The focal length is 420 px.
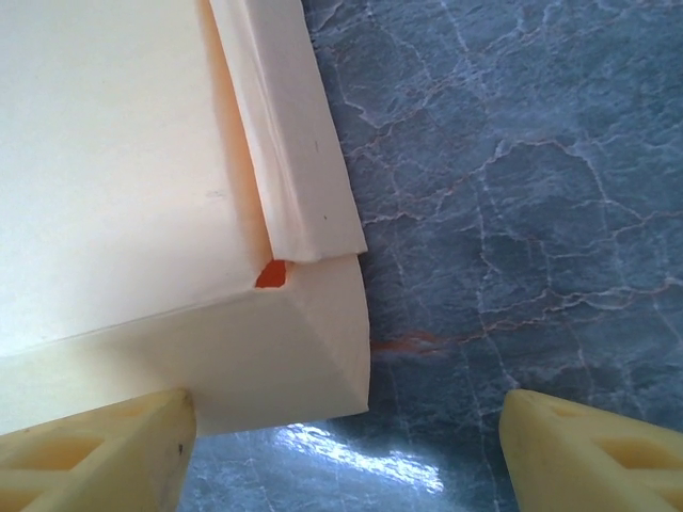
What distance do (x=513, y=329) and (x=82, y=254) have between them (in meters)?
0.095

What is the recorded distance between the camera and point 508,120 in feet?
0.313

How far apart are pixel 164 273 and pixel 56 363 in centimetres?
3.4

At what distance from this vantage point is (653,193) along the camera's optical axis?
85 mm

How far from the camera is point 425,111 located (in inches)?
4.03

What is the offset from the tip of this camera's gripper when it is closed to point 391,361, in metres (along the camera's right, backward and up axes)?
(0.011, -0.012, 0.008)

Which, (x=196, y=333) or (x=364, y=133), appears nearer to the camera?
(x=196, y=333)

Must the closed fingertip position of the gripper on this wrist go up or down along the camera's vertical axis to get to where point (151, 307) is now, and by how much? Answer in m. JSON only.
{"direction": "up", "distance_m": 0.024}

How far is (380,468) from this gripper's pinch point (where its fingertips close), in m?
0.026

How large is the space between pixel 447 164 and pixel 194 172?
58 millimetres

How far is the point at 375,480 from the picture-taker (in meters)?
0.107

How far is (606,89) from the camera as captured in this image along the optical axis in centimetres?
8.8

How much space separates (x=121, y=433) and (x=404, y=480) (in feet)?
0.226

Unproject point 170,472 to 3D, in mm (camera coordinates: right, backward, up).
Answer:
(-35, -82, -44)

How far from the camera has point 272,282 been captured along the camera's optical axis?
77 mm

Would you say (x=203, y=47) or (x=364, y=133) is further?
(x=364, y=133)

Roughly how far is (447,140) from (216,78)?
54 millimetres

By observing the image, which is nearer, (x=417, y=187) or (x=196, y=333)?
(x=196, y=333)

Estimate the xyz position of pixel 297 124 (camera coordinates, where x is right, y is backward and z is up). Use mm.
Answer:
(-10, -88, 27)

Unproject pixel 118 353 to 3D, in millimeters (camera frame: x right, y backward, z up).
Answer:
(-47, -86, -21)

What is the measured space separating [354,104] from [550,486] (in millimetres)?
94

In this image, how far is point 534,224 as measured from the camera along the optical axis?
9.3 centimetres

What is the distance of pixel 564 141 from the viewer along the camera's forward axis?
9.1cm

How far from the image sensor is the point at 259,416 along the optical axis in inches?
3.80

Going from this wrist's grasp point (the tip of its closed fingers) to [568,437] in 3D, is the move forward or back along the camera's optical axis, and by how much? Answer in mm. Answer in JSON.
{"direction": "back", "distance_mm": 25}
